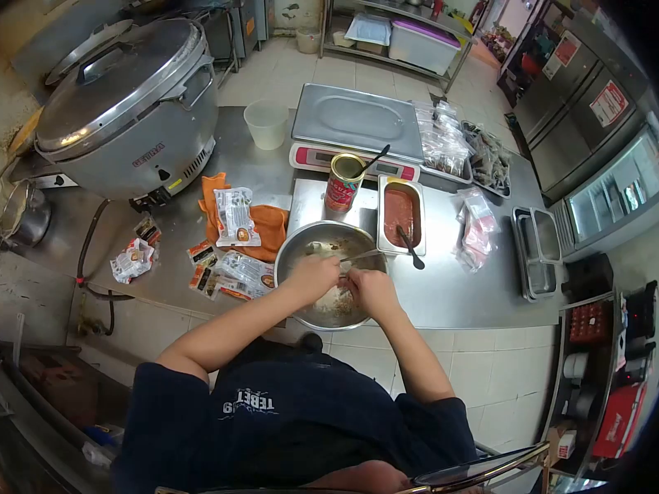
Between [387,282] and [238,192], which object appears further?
[238,192]

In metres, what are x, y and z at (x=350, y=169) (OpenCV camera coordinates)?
(0.044, -0.155, 0.496)

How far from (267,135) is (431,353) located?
2.220ft

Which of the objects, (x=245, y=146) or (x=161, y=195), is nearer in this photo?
(x=161, y=195)

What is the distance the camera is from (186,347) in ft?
0.994

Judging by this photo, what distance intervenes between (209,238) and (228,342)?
0.341 metres

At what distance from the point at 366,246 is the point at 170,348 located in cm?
41.6

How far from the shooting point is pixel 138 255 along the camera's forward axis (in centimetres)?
50.6

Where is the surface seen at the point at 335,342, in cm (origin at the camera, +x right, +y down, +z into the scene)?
(4.0, 50.5, 128.0)

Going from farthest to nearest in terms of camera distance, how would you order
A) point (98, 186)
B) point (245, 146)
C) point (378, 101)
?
point (245, 146) → point (378, 101) → point (98, 186)

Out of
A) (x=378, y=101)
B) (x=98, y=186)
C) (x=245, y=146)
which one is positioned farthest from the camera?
(x=245, y=146)

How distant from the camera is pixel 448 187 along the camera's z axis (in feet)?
2.243

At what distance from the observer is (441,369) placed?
1.214ft

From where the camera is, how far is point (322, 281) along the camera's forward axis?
40.7cm

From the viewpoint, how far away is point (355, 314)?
20.69 inches

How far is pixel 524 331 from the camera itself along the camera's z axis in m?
1.392

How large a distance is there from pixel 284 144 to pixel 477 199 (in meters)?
0.597

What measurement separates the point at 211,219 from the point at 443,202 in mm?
636

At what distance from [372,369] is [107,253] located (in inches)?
44.18

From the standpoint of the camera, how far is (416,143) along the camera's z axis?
0.588 metres

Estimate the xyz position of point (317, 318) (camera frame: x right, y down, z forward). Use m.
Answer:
(-0.022, 0.146, 0.506)

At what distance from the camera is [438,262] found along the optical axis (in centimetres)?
62.8
